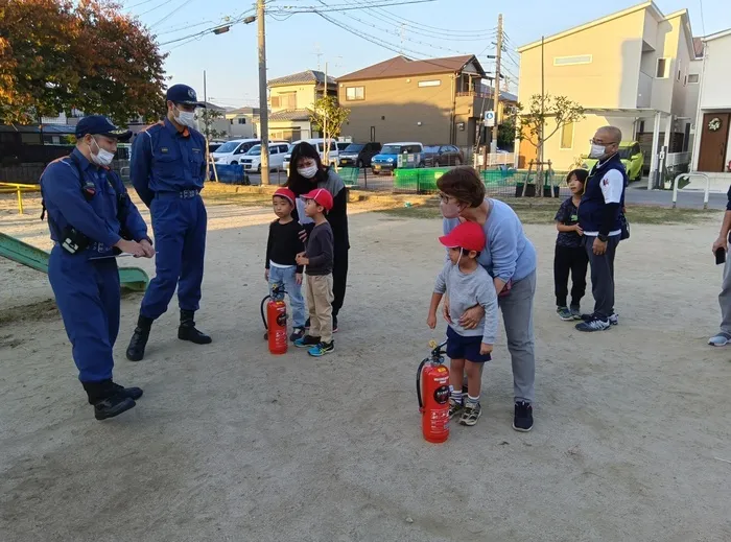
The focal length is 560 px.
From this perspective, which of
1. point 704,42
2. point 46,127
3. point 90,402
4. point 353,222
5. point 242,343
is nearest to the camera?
point 90,402

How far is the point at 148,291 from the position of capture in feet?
14.3

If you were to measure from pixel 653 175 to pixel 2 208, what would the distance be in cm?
2073

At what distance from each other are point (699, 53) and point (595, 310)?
36.2 metres

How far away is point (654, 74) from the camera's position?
25.7 meters

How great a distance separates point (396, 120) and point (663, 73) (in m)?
19.9

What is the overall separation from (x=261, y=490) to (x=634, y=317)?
13.6ft

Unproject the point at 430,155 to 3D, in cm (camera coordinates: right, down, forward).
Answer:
(348, -618, 2980)

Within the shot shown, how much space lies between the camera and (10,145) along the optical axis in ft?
78.1

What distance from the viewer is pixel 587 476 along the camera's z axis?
9.24ft

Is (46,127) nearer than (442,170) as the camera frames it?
No

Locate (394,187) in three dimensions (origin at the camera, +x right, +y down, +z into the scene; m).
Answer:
(0.99, -2.89, 19.31)

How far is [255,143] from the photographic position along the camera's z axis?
30.9 metres

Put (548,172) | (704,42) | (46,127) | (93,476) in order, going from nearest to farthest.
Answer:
(93,476) < (548,172) < (704,42) < (46,127)

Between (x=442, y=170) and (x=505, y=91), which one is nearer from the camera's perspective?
(x=442, y=170)

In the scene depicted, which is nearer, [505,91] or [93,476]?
[93,476]

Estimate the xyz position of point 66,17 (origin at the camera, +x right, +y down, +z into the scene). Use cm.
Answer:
(-971, -823, 1814)

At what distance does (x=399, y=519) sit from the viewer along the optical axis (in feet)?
8.22

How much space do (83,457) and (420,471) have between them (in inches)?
71.4

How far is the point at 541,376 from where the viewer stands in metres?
4.06

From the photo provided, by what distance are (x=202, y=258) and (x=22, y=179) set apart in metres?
21.6

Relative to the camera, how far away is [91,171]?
11.1 ft

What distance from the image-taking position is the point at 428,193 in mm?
17547
